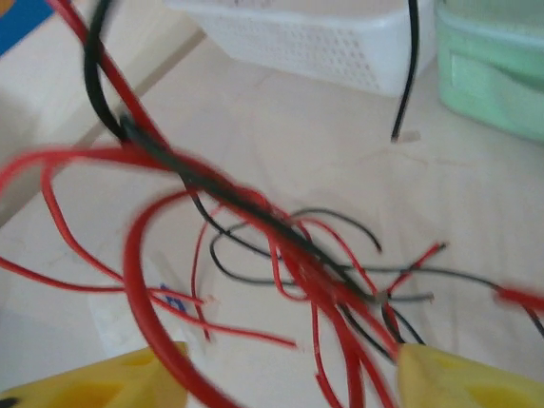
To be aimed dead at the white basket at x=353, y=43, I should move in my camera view up.
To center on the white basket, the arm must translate right.
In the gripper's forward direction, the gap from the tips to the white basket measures 26.2 cm.
